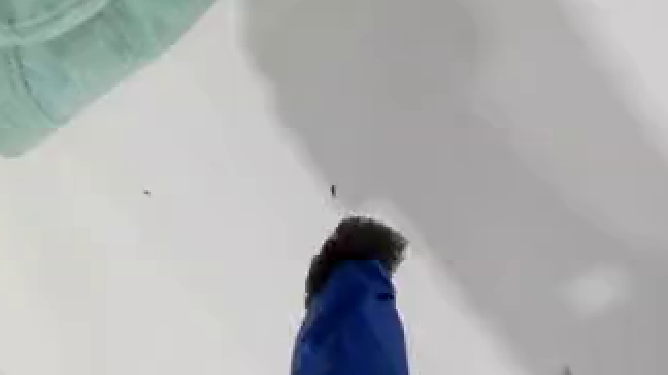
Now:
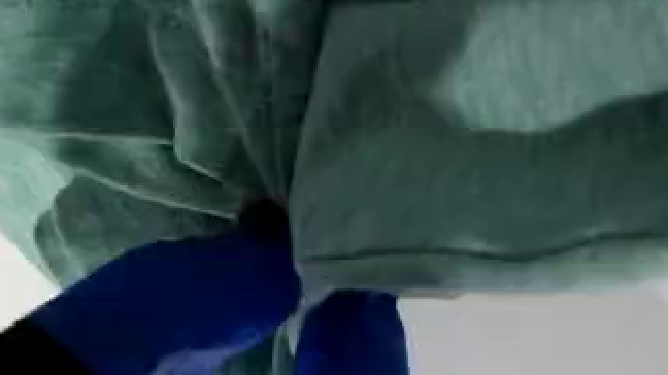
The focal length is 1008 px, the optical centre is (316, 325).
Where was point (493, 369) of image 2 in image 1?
[256, 18]
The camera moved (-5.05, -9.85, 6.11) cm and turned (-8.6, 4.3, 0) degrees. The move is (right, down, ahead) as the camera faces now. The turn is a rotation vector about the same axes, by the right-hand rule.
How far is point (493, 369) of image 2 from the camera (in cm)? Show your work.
Same point in image 1: (256, 18)
Lens distortion: small
Without the rotation = (256, 18) rotated by (8.6, -4.3, 0) degrees = (173, -160)
Disparity in y = -160 - 369 = -529 px
Pixels from centre = -160 - 325 = -485 px
Depth = (focal length × move down - pixels from centre × move ahead) / disparity = (1008 × (-9.85) - (-485) × 6.11) / (-529) = (-9928.8 - (-2963.35)) / (-529) = -6965.45 / (-529) = 13.2 cm
